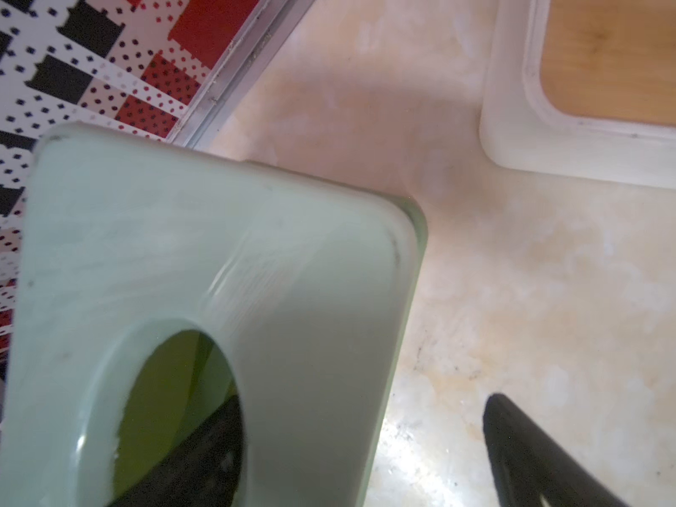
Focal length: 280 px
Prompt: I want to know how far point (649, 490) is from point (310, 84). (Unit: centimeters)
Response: 29.1 cm

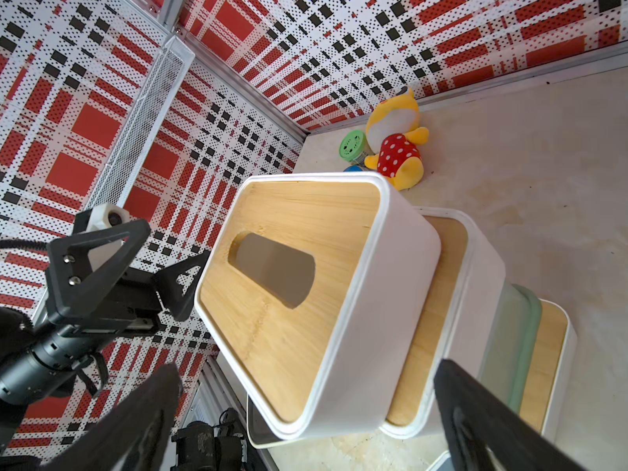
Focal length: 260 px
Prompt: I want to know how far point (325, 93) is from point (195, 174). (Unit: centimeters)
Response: 41.4 cm

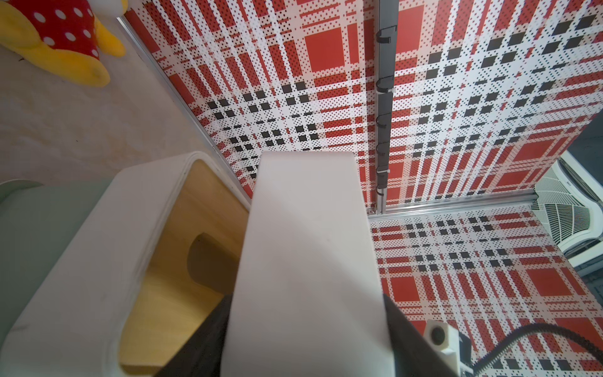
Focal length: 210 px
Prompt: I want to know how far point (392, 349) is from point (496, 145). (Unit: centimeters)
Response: 71.8 cm

